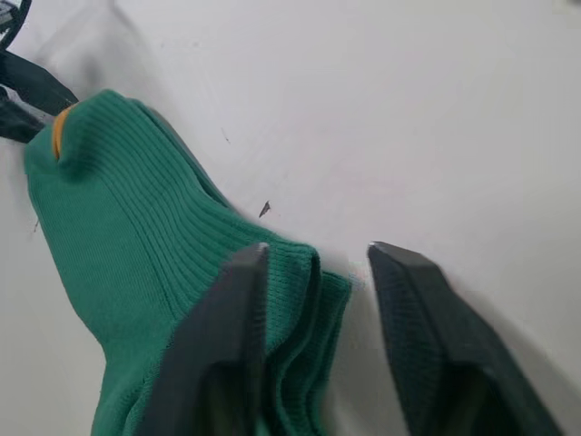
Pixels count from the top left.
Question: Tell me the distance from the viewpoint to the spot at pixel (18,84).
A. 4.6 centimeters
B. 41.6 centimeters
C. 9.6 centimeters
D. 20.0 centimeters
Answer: D. 20.0 centimeters

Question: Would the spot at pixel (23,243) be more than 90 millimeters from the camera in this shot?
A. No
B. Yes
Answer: B. Yes

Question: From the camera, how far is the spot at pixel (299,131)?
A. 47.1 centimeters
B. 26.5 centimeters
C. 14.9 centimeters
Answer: C. 14.9 centimeters

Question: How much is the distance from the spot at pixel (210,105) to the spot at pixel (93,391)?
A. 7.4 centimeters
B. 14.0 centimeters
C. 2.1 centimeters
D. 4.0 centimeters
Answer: B. 14.0 centimeters

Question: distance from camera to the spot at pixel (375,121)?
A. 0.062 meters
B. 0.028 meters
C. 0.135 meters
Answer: C. 0.135 meters

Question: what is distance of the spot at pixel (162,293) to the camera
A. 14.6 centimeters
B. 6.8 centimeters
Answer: A. 14.6 centimeters

